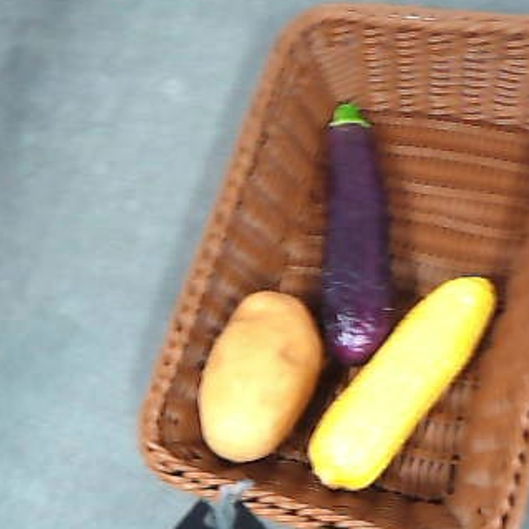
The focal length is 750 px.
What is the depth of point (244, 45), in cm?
51.4
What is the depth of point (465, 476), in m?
0.38
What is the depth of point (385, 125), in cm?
46.2
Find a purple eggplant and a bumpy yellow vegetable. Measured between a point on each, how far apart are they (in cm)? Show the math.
Purple eggplant: pixel (355, 242), depth ~ 40.3 cm
Bumpy yellow vegetable: pixel (402, 383), depth ~ 37.3 cm
Difference in the image plane ~ 7.8 cm
Depth difference = 40.3 - 37.3 = 3.0 cm
Straight-line distance = sqrt(difference in the image plane**2 + depth difference**2) = sqrt(7.8**2 + 3.0**2) = 8.4 cm
